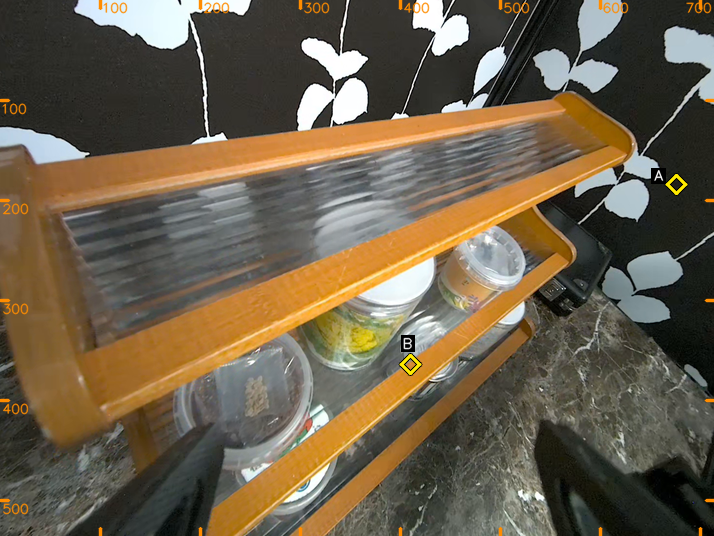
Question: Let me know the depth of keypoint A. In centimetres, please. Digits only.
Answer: 57.2

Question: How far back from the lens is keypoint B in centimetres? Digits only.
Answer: 28.3

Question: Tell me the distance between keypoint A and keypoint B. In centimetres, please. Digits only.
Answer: 66.7

